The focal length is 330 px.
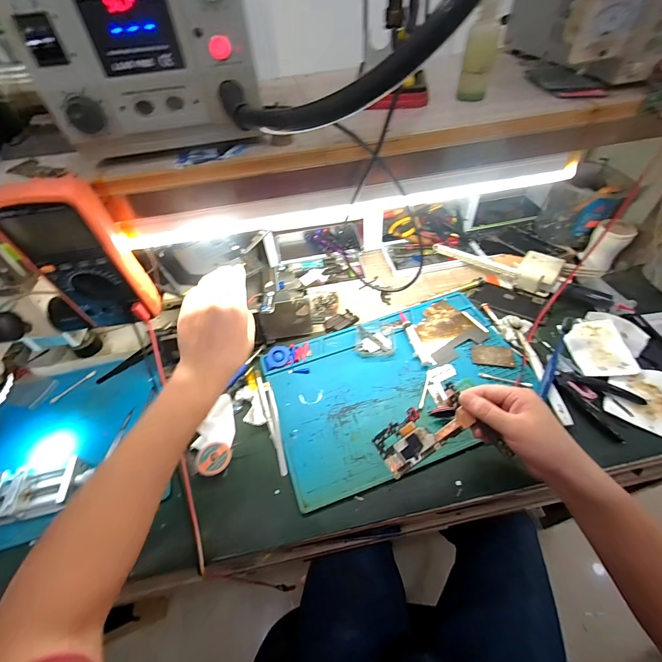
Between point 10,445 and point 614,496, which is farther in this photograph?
point 10,445

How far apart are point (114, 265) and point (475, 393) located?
0.43 metres

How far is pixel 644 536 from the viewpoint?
0.983 feet

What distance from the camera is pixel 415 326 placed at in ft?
1.81

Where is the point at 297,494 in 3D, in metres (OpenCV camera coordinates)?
(-0.041, 0.201, 0.404)

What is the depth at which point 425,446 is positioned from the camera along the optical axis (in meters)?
0.38

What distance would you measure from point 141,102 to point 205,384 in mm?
276

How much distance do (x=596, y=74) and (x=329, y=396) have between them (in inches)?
21.03

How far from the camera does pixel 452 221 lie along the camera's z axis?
718 mm

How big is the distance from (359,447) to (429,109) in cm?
44.1

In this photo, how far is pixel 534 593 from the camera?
0.55m

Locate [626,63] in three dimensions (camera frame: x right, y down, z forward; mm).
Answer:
(335, -304, 374)

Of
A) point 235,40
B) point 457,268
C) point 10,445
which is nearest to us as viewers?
point 235,40

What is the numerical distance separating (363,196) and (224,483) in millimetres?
395

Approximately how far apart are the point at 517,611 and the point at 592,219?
2.235 ft

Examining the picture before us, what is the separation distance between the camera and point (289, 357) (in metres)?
0.53

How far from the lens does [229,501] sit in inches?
16.24

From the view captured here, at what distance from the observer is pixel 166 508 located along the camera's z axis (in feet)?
1.33

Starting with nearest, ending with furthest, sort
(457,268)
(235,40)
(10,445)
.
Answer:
(235,40) → (10,445) → (457,268)

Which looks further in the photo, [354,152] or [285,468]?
[285,468]

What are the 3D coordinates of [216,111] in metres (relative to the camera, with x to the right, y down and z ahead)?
(-0.111, -0.213, 0.319)

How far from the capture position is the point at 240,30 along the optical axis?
0.942 feet

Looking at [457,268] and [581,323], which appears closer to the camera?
[581,323]
